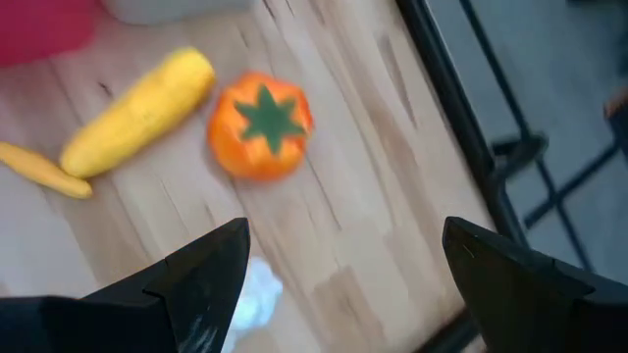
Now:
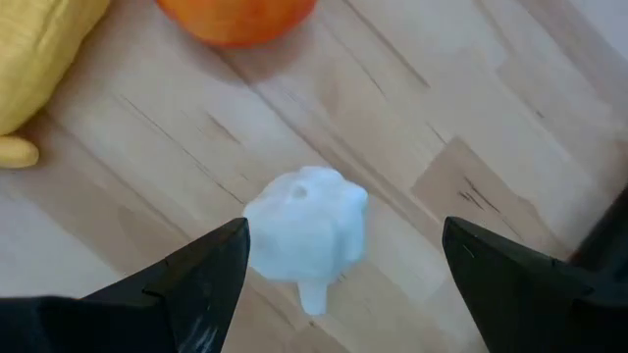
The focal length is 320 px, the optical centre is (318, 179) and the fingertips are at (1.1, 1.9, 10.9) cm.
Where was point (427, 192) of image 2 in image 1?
[320, 300]
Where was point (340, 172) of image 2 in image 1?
[270, 266]
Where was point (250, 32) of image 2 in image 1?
[253, 178]
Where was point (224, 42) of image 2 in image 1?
[235, 174]
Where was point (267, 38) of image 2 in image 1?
[259, 180]
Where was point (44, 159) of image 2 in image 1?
[91, 197]
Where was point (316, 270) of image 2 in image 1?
[241, 322]
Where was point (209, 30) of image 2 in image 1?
[231, 168]
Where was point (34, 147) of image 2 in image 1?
[91, 189]
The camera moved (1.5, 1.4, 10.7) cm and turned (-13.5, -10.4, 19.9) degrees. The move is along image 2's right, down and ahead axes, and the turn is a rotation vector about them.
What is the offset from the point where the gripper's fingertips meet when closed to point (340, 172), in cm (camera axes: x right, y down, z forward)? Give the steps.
Same point in image 1: (270, 266)
Lens distortion: small
With the camera's turn undone = (270, 266) rotated by (13.5, 10.4, -19.9) degrees = (347, 190)
Disparity in y = 190 - 172 = 18 px
Pixels from centre = 190 - 179 = 11 px
Depth = (focal length * move down - pixels from centre * move ahead) / disparity = (320 * 1.4 - 11 * 10.7) / 18 = (448 - 117.7) / 18 = 330.3 / 18 = 18.4 cm
Right of the camera = (x - centre x) * depth / focal length = (340 - 318) * 18.4 / 320 = 1.3 cm
Down from the camera = (y - centre y) * depth / focal length = (172 - 179) * 18.4 / 320 = -0.4 cm
From the fingertips = (right, down, depth) - fingertips = (1.3, -0.4, 18.4) - (1.1, 1.9, 10.9) = (0.2, -2.3, 7.5) cm
Is that point where the fingertips would close? no
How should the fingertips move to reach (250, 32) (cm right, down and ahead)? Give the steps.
Same point in image 1: (253, 178)
Lens distortion: small
With the camera's turn undone = (253, 178) rotated by (13.5, 10.4, -19.9) degrees = (301, 116)
Disparity in y = 116 - 32 = 84 px
Pixels from centre = 116 - 179 = -63 px
Depth = (focal length * move down - pixels from centre * move ahead) / disparity = (320 * 1.4 - (-63) * 10.7) / 84 = (448 - (-674.1)) / 84 = 1122.1 / 84 = 13.4 cm
Right of the camera = (x - centre x) * depth / focal length = (250 - 318) * 13.4 / 320 = -2.8 cm
Down from the camera = (y - centre y) * depth / focal length = (32 - 179) * 13.4 / 320 = -6.2 cm
From the fingertips = (right, down, depth) - fingertips = (-2.8, -6.2, 13.4) - (1.1, 1.9, 10.9) = (-3.9, -8.1, 2.5) cm
Is that point where the fingertips would close? no
